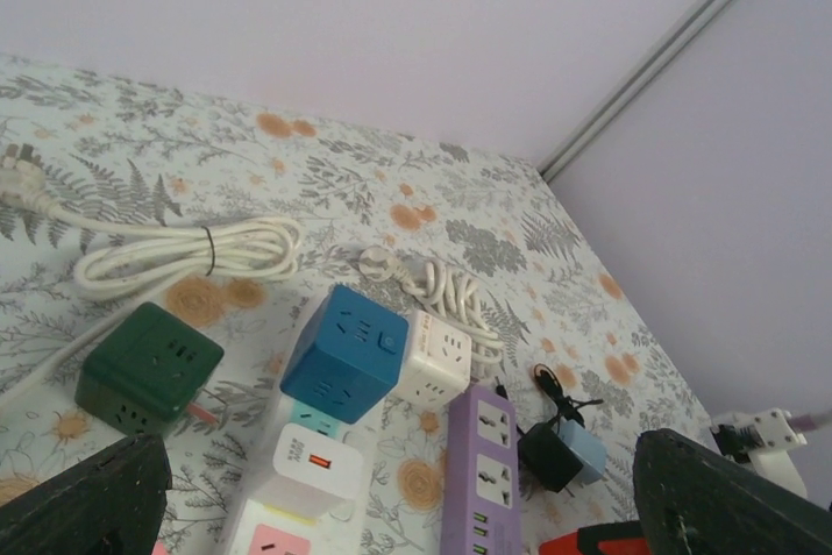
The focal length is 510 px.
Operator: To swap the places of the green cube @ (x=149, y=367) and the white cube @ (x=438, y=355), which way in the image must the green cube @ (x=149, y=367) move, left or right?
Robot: Right
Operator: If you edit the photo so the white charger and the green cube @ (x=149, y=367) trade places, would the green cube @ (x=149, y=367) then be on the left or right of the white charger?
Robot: Right
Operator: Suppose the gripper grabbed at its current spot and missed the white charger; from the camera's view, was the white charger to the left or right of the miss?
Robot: Left
